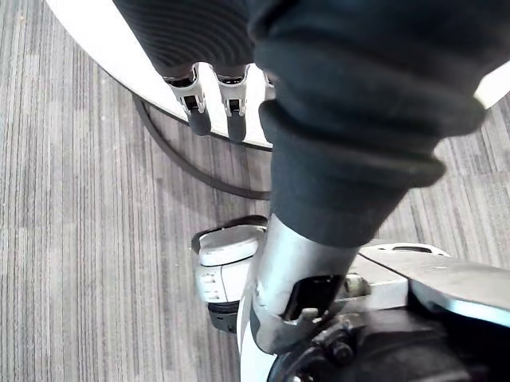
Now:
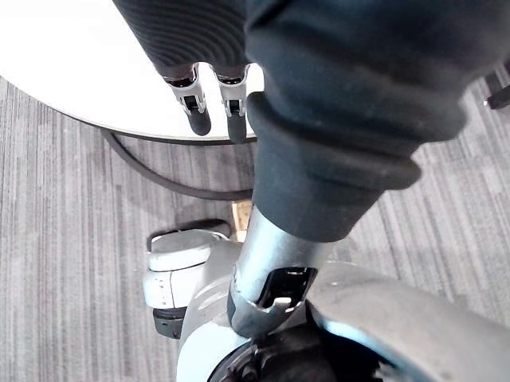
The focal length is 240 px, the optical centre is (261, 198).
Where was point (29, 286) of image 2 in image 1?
[65, 278]
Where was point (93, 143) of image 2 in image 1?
[133, 134]
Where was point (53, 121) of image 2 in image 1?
[90, 107]
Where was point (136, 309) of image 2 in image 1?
[177, 304]
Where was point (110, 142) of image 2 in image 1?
[151, 133]
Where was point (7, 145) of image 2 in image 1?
[39, 129]
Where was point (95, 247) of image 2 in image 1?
[136, 241]
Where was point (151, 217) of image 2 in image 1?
[192, 213]
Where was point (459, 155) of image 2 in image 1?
[486, 169]
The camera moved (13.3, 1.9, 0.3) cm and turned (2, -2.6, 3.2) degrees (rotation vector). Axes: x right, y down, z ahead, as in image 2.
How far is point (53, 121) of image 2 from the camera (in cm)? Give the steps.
Match in image 1: (90, 107)
Lens distortion: small
With the camera's turn undone = (90, 107) rotated by (-2, 2.6, -3.2) degrees = (103, 128)
Parallax in x = 103 - 53 = 50 px
Pixels from centre = 103 - 261 = -158 px
Depth = (focal length × move right - pixels from centre × move ahead) / parallax = (240 × 13.3 - (-158) × 0.3) / 50 = (3192 - (-47.4)) / 50 = 3239.4 / 50 = 64.8 cm
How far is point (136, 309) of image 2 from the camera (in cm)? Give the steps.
Match in image 1: (177, 304)
Lens distortion: small
With the camera's turn undone = (177, 304) rotated by (-2, 2.6, -3.2) degrees = (194, 317)
Parallax in x = 194 - 136 = 58 px
Pixels from centre = 194 - 261 = -67 px
Depth = (focal length × move right - pixels from centre × move ahead) / parallax = (240 × 13.3 - (-67) × 0.3) / 58 = (3192 - (-20.1)) / 58 = 3212.1 / 58 = 55.4 cm
